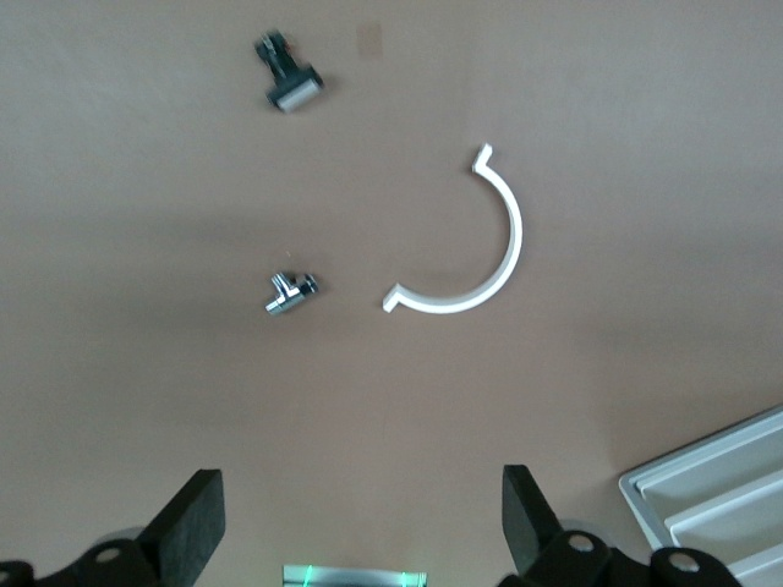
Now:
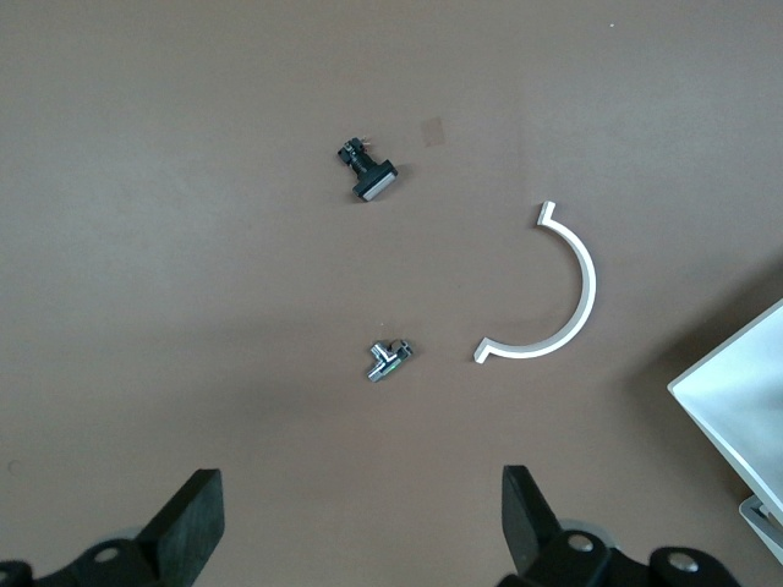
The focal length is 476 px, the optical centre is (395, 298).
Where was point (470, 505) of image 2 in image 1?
[360, 451]
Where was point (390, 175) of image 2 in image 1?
[314, 85]
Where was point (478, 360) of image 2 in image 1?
[386, 307]
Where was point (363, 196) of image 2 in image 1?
[280, 105]
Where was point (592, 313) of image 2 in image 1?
[513, 275]
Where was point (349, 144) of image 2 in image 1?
[269, 40]
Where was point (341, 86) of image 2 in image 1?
out of view
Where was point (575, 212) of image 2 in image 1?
[514, 162]
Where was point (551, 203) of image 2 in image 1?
[488, 148]
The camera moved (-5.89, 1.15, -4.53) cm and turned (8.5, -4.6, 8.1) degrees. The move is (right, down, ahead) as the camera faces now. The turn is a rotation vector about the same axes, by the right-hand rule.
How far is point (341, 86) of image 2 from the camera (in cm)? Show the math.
In image 1: out of view, so can't triangulate
Depth ~ 52.1 cm
